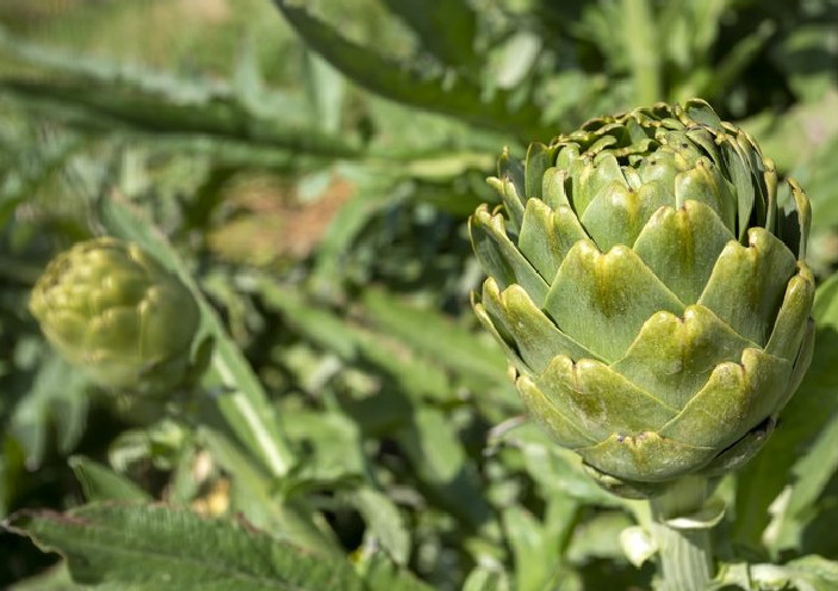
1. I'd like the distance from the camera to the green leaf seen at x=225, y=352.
698 mm
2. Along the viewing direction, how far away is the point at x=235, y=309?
900 mm
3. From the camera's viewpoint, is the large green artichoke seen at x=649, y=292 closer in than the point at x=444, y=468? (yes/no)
Yes
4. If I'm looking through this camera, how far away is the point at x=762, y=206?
491 mm
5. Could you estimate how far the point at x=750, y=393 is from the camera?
484 mm
